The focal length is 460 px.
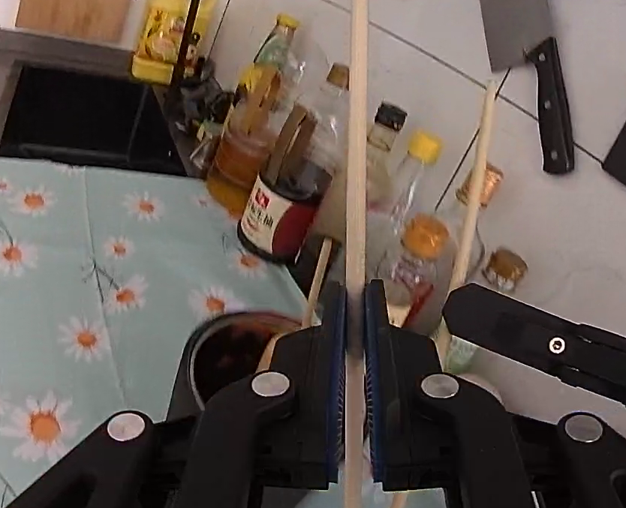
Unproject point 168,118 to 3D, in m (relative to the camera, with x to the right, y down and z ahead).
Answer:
(-0.284, -0.252, 0.840)

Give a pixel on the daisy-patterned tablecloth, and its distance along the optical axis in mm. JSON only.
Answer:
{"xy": [10, 272], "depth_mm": 406}

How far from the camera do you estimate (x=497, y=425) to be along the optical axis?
0.231 feet

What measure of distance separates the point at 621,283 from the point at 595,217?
6.2cm

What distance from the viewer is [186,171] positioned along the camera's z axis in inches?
28.06

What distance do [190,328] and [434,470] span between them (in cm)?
42.1

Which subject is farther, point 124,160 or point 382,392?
point 124,160

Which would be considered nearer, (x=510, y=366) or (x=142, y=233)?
(x=510, y=366)

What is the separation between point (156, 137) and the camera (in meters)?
0.872

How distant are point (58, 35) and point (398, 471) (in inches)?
42.38

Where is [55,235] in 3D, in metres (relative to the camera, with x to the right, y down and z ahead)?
(-0.298, -0.011, 0.478)

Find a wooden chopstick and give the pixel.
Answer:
(357, 159)

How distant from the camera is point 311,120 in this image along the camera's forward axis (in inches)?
20.53

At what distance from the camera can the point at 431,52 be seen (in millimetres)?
486

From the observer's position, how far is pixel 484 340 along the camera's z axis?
148 mm

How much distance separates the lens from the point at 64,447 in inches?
11.90

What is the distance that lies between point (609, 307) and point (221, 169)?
1.758 ft

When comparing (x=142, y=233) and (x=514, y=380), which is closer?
(x=514, y=380)

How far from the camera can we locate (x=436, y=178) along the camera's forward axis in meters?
0.488
